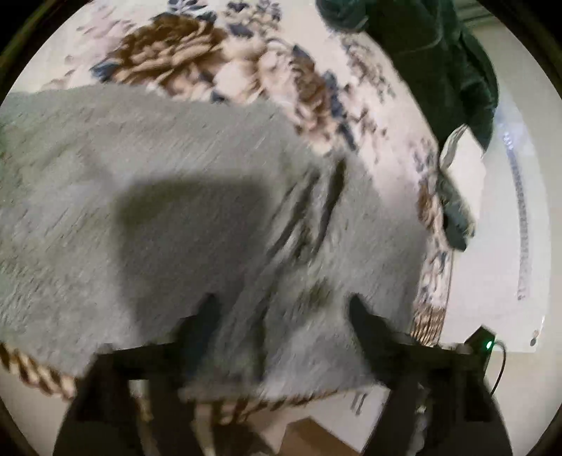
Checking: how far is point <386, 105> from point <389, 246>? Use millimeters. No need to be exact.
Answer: 324 millimetres.
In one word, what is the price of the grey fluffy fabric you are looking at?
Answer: Unknown
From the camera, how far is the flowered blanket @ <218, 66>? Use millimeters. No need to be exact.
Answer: 184 millimetres.
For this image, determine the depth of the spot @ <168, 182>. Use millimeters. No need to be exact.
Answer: 158 millimetres.
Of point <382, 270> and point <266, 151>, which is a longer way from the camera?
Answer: Point <382, 270>.
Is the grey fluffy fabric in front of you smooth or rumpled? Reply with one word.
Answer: Rumpled
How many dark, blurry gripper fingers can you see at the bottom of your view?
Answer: I can see two dark gripper fingers.
